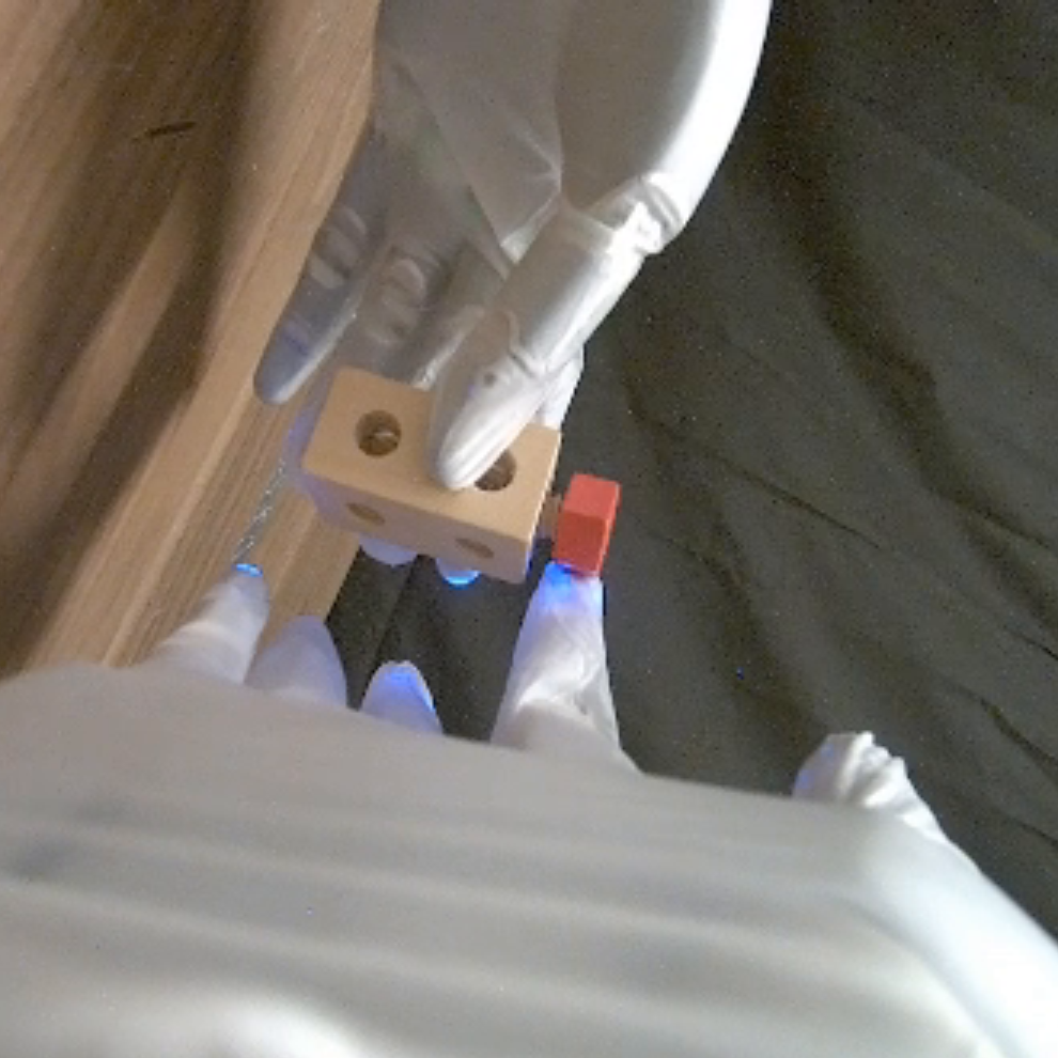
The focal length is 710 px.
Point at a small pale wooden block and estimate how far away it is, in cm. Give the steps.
Location: (472, 527)
Opposite edges: (312, 438), (541, 509)
Apparent size = sqrt((541 - 312)**2 + (509 - 438)**2) = 240 px
True size ~ 6.3 cm
Depth = focal length * true size / apparent size = 710 * 6.3 / 240 = 18.6 cm
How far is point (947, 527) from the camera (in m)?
0.704
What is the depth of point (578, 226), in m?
0.164
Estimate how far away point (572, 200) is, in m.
0.167
